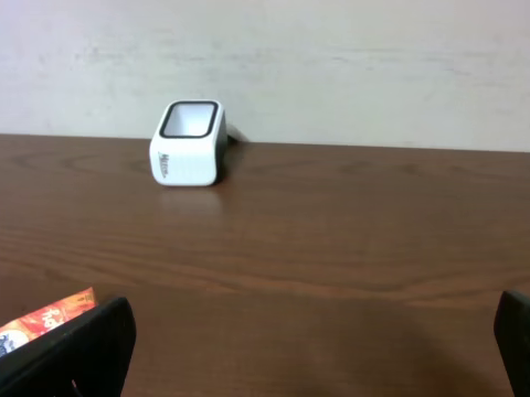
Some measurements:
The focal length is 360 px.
Gripper frame: the red packet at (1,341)'s up/down offset from the tool axis, in centimeters? Just the number. Positive means down.

+12.6

If the gripper were to line up with the red packet, would it shift left or right?

left

Estimate how much forward motion is left before the fingertips draw even with the red packet. [centimeters] Just the number.

11.2

